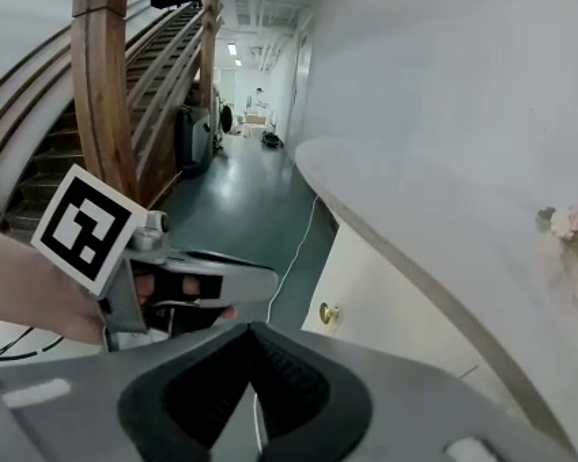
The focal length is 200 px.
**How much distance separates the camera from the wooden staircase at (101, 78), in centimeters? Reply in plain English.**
Looks like 42.5 centimeters.

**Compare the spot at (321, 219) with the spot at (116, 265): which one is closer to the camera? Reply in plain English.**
The spot at (116, 265) sits closer.

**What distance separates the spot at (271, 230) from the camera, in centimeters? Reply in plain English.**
The depth is 154.0 centimeters.

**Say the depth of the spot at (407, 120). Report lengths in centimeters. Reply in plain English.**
83.1 centimeters.

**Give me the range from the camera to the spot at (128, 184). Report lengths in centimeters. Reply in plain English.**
Estimated at 72.7 centimeters.

